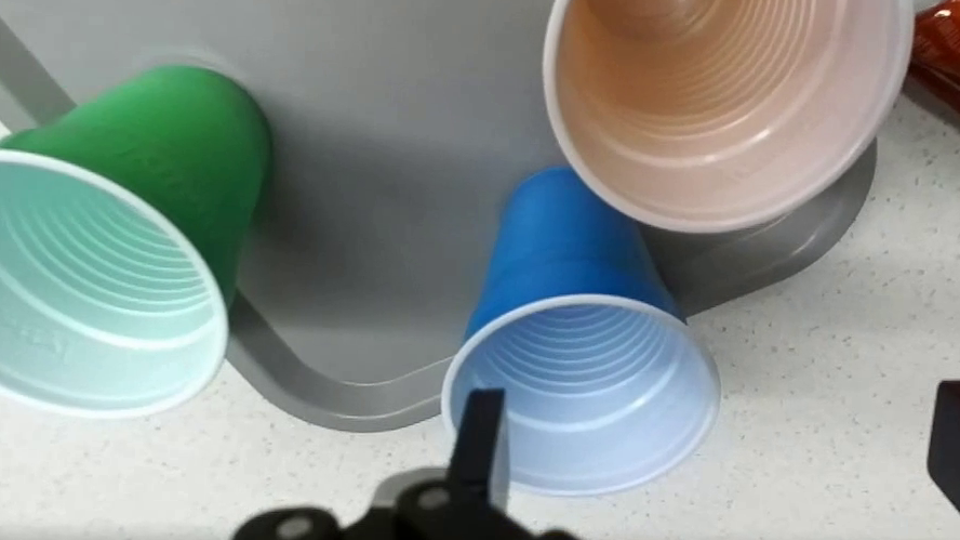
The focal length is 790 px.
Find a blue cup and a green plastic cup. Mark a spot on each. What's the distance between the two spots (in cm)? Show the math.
Blue cup: at (576, 340), depth ≈ 32.7 cm
Green plastic cup: at (62, 235), depth ≈ 27.7 cm
Offset across the image ≈ 18.5 cm
Depth offset = 32.7 − 27.7 = 5.0 cm
Total distance = √(offset across the image² + depth offset²) = √(18.5² + 5.0²) = 19.2 cm
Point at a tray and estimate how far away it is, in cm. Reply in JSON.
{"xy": [374, 37], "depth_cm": 30.2}
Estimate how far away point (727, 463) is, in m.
0.460
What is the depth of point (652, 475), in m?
0.286
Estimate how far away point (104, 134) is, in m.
0.225
